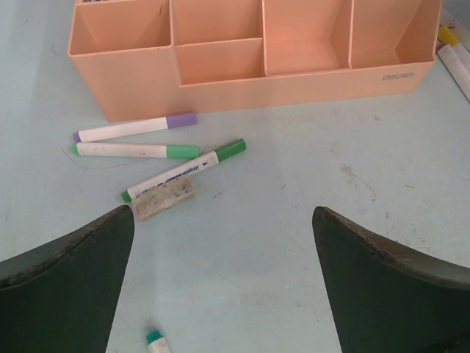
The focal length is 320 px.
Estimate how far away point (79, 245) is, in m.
0.10
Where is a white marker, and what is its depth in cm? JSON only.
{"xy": [120, 130], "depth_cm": 30.8}
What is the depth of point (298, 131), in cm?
31.4
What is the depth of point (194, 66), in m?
0.30
